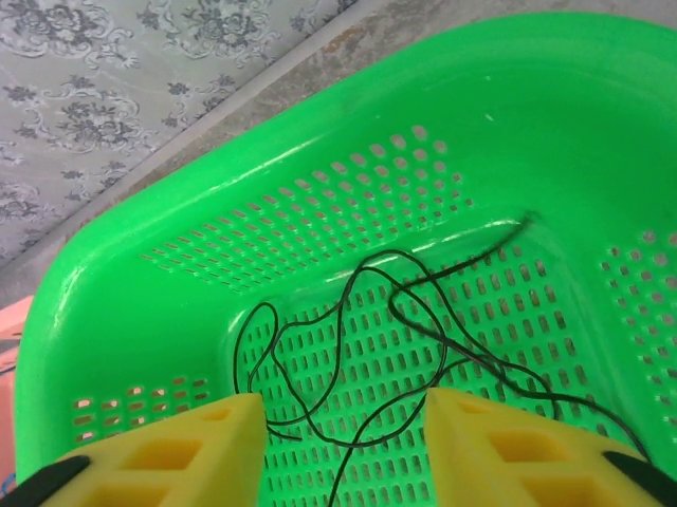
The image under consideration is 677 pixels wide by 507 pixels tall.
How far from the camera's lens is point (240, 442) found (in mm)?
76

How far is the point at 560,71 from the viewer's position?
11.0 centimetres

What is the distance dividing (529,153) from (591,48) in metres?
0.046

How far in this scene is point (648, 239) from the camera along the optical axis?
119 mm

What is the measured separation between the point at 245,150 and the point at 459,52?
0.075 m

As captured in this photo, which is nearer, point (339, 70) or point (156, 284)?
point (156, 284)

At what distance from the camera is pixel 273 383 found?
22.7 cm

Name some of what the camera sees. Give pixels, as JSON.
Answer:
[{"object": "black cable", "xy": [419, 323]}]

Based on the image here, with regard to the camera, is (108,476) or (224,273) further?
(224,273)

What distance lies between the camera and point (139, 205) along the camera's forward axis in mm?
164

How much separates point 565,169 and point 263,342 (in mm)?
171

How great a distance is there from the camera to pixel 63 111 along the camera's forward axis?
0.841ft

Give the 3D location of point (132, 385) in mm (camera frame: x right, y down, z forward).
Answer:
(-103, 65, 203)

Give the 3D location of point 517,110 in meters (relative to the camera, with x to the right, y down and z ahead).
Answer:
(0.054, -0.044, 0.125)

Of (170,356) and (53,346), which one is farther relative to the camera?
(170,356)

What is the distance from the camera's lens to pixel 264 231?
176mm

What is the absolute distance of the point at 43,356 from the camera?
177 mm

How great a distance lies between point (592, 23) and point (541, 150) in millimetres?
46
